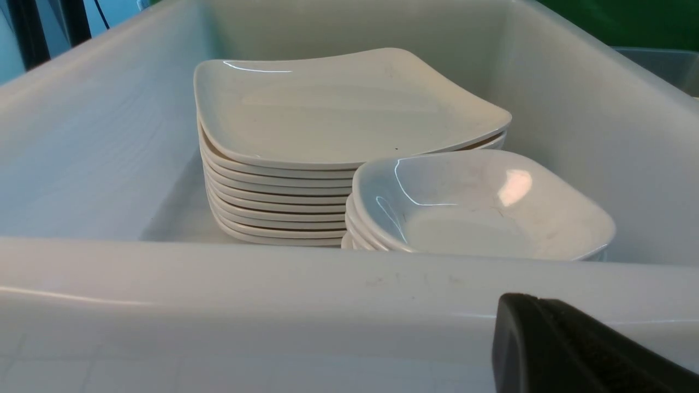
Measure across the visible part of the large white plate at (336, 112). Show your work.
Real size ≈ 24.7 cm
Opposite edges: (200, 120), (485, 101)
Size in pixels = √((485 - 200)² + (120 - 101)²) = 286 px
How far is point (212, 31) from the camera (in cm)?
58.6
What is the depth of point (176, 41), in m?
0.492
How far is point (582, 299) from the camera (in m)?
0.140
